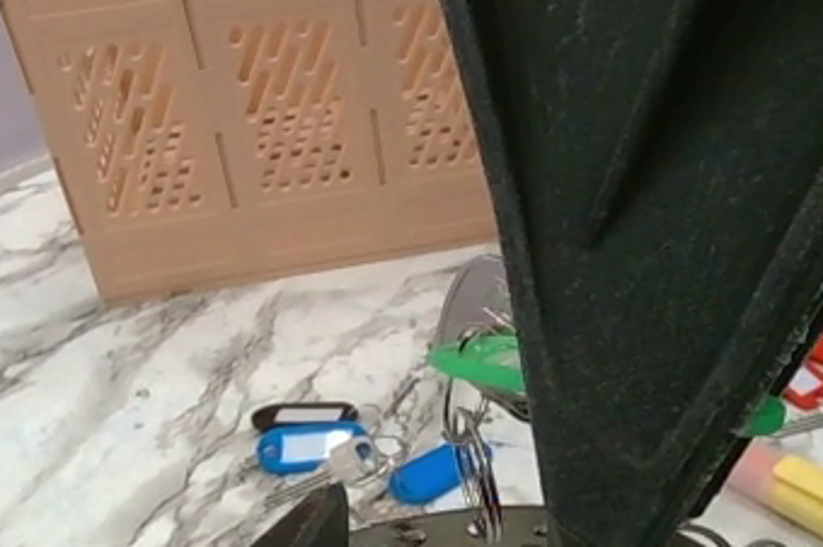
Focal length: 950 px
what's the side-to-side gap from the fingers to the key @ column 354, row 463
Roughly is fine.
left by 2 inches
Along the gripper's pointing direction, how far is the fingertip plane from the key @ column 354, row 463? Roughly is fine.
roughly 6 inches
